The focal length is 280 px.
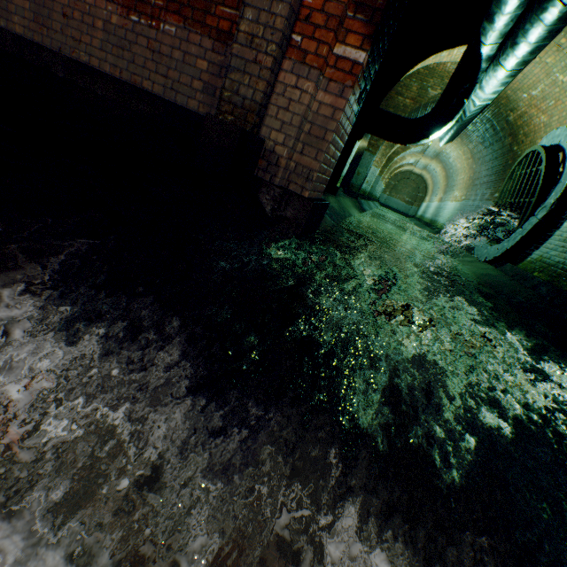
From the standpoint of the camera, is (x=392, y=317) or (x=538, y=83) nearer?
(x=392, y=317)

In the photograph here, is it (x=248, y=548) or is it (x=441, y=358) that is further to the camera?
(x=441, y=358)

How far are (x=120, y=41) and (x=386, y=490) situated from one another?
15.1 ft

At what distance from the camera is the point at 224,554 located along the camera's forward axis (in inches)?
54.5

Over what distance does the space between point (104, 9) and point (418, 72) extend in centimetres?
951

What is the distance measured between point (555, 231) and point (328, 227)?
495 cm

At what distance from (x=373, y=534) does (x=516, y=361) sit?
2.31 meters

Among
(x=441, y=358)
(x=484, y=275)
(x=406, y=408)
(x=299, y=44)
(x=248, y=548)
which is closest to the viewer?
(x=248, y=548)

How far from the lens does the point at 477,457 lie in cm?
151

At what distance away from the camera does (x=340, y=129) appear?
281cm

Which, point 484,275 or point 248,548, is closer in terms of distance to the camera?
point 248,548

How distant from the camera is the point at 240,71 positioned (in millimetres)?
2572

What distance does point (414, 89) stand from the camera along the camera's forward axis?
9.74 meters

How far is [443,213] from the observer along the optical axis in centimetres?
1755

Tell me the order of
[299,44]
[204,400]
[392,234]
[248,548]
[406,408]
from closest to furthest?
[204,400] → [248,548] → [406,408] → [299,44] → [392,234]

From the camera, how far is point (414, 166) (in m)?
28.0

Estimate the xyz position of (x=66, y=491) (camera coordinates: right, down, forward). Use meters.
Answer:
(-1.04, 1.00, 1.36)

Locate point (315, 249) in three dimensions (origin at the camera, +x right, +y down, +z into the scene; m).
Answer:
(0.34, -0.36, 2.96)

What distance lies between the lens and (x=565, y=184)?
559 cm

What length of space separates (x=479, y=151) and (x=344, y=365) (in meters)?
15.1

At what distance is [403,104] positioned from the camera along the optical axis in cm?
1030

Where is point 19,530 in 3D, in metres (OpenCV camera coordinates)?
(-1.59, 1.48, 1.70)

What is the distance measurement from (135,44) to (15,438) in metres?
3.73
